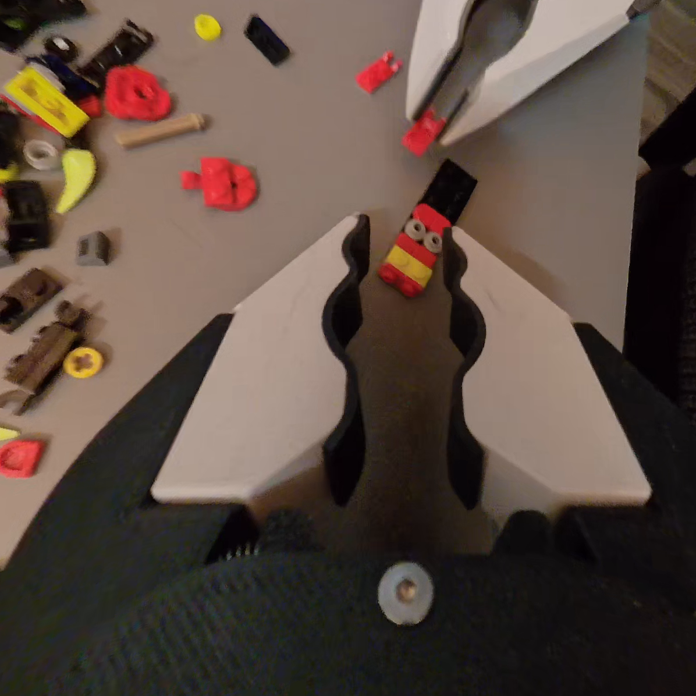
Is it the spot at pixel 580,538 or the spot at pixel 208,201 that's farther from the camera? The spot at pixel 208,201
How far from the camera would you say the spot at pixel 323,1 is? 17.5 cm
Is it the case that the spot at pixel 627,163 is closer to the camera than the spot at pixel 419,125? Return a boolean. False
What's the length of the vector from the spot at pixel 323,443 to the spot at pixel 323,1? 18.6 cm
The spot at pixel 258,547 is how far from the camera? 7.2 cm
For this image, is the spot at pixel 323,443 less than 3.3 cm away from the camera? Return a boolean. False
